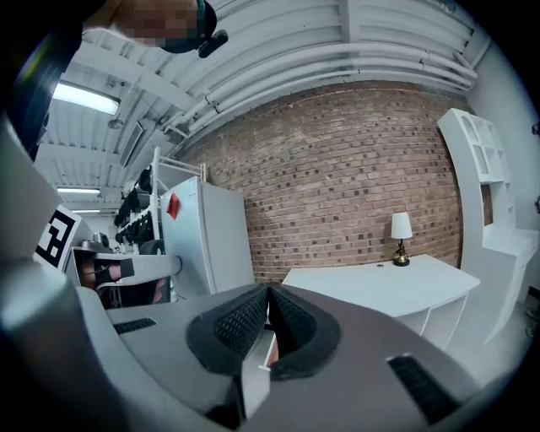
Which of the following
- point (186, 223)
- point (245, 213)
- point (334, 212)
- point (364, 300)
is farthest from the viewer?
point (245, 213)

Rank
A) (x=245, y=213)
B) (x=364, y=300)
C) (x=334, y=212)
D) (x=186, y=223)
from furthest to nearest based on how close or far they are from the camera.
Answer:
(x=245, y=213), (x=334, y=212), (x=186, y=223), (x=364, y=300)

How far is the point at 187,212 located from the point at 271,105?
1.382 metres

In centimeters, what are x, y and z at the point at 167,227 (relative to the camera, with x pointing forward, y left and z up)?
(80.6, 78.7, -7.9)

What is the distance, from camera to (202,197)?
724 mm

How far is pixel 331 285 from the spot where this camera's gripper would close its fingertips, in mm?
810

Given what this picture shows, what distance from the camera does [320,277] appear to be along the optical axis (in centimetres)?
85.3

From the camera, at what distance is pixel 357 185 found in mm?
897

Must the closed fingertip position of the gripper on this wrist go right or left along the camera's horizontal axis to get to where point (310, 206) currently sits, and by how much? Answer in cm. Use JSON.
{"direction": "right", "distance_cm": 33.4}

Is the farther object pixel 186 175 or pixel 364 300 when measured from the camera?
pixel 186 175

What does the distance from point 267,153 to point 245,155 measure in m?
0.249

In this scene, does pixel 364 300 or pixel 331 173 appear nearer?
pixel 364 300

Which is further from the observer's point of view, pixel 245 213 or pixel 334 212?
pixel 245 213

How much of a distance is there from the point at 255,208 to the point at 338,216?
745 millimetres

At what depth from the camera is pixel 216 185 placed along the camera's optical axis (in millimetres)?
1382

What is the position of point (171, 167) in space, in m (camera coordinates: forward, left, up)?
(0.990, 0.955, 0.474)

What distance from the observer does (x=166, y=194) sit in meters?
0.801

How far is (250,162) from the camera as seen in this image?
4.015 feet

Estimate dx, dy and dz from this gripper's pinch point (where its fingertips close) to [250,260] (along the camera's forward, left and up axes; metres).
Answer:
(1.040, 0.193, -0.352)

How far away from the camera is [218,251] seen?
0.785 meters

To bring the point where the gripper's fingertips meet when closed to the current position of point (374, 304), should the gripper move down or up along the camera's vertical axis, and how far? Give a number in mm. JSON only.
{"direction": "down", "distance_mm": 361}

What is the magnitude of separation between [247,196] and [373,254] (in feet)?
4.069

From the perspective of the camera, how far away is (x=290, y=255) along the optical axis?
3.595ft

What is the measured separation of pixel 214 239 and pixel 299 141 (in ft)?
3.537

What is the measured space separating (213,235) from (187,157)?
5.163ft

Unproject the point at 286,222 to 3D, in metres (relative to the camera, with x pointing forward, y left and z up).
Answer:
(1.106, -0.130, -0.047)

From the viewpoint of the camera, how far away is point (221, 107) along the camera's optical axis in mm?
1064
